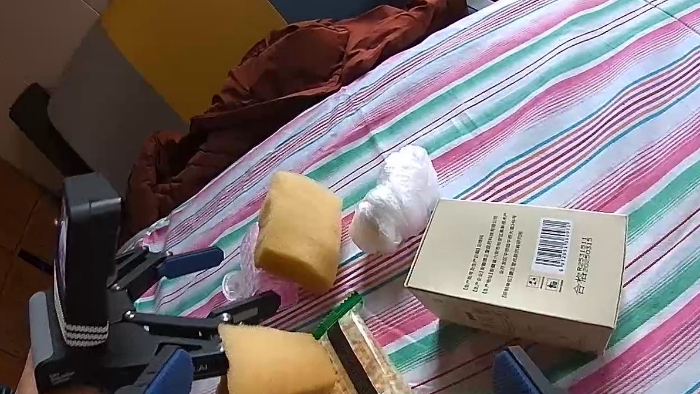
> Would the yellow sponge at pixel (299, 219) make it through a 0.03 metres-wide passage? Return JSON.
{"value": false}
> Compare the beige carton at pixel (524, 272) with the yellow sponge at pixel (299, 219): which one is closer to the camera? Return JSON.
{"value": "beige carton"}
